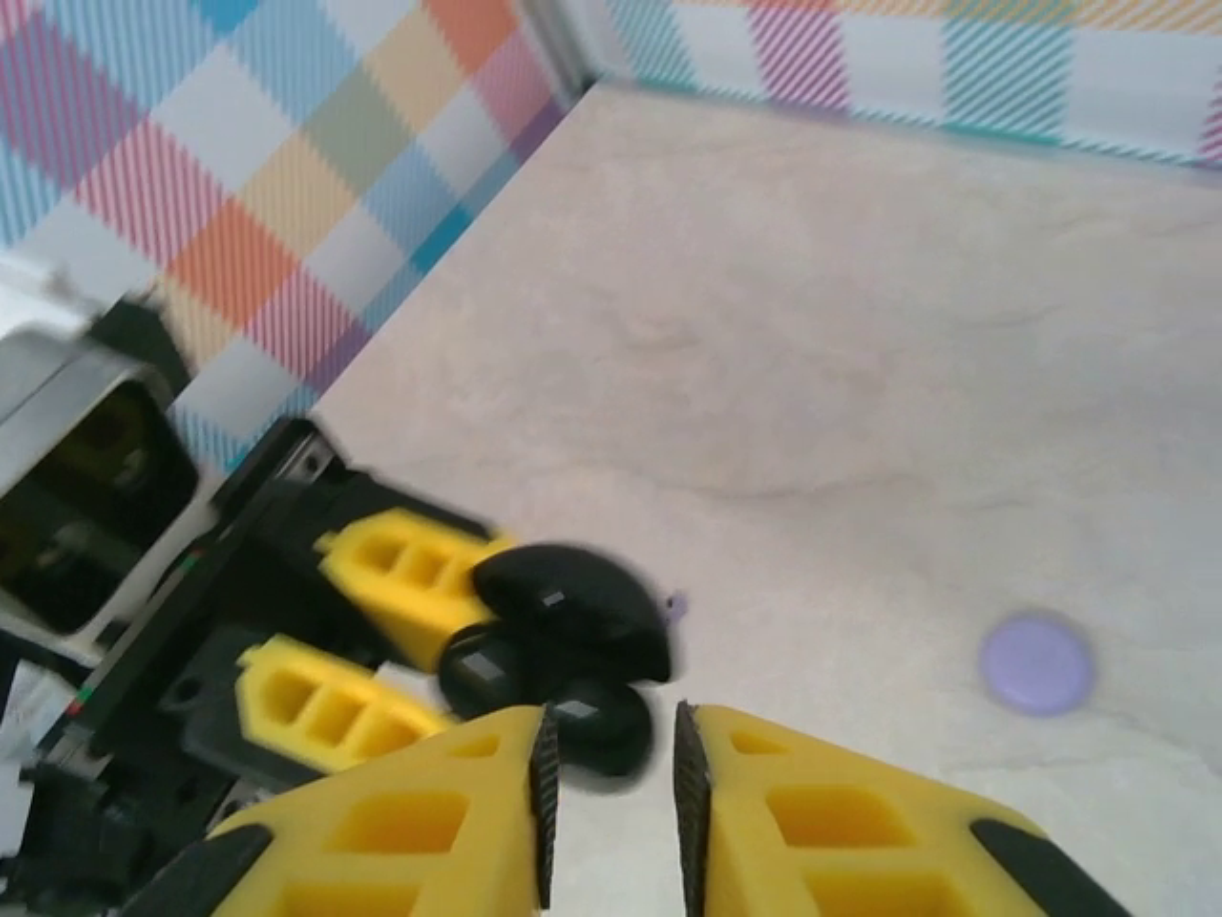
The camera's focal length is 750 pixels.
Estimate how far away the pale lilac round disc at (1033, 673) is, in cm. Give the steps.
True size ≈ 5.1 cm
Edge pixels: (1016, 708), (1060, 621)
Size in pixels = sqrt((1060 - 1016)^2 + (708 - 621)^2) = 97 px
Depth = focal length * true size / size in pixels = 750 * 5.1 / 97 = 39.4 cm
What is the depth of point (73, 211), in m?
0.582
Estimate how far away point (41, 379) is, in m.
0.130
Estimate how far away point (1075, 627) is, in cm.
39.1
